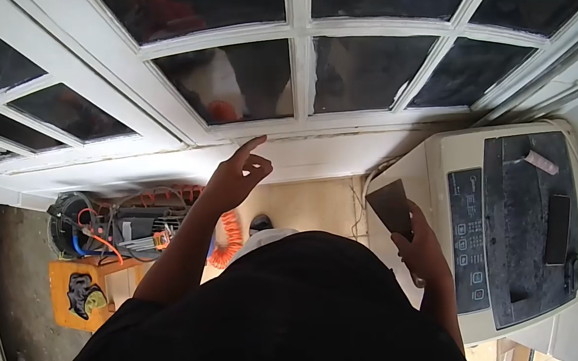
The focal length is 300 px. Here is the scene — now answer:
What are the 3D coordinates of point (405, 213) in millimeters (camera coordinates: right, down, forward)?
(206, 59, 506)

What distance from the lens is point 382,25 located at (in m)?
0.35

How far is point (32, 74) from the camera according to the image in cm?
32.9

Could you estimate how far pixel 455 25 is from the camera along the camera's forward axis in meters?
0.34

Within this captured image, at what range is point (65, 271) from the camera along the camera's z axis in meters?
0.88

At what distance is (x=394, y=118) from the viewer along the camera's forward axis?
2.321ft

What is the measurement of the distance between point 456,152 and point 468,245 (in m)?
0.21

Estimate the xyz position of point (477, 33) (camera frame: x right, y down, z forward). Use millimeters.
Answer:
(291, -215, 349)

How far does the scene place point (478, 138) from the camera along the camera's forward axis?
578mm

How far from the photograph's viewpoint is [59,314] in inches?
33.43

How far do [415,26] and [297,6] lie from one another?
0.561ft

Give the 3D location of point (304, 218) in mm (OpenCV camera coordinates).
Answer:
(73, 174, 1400)

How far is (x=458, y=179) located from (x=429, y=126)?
20.9 cm

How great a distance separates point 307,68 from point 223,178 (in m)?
0.22

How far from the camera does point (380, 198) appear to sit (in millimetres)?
523

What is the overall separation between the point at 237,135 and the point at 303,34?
415 millimetres

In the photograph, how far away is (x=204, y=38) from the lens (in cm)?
35.1
